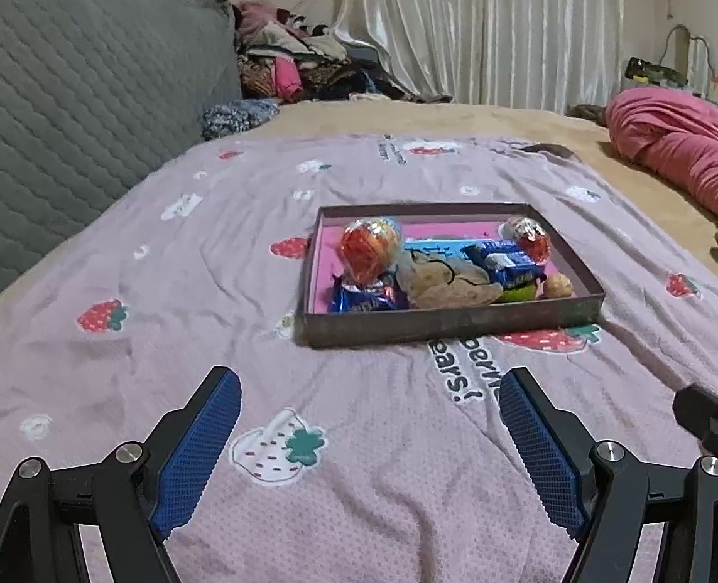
What's the length of the vector from the spot at pixel (695, 364) to the spot at pixel (331, 29)?
A) 273.5 centimeters
B) 600.8 centimeters
C) 124.5 centimeters
A)
Looking at this photo, what's the depth of the spot at pixel (379, 572)?
A) 32.3 centimeters
B) 9.4 centimeters
C) 17.4 centimeters
C)
Is the spot at pixel (243, 330) in excess of 16 centimeters from the lens?
A) No
B) Yes
B)
